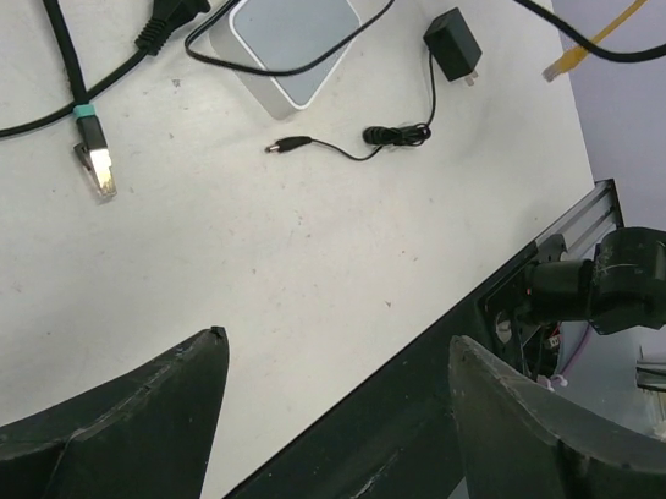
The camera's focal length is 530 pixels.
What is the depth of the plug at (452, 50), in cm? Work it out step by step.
Real size ≈ 3.9 cm
Edge pixels: (436, 60), (474, 39)
Size in the image = √((474 - 436)² + (60 - 39)²) = 43 px
Distance = focal length × real size / size in the image = 530 × 3.9 / 43 = 48.1 cm
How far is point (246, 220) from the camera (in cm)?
31.9
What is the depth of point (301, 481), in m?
0.335
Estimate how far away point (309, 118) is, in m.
0.361
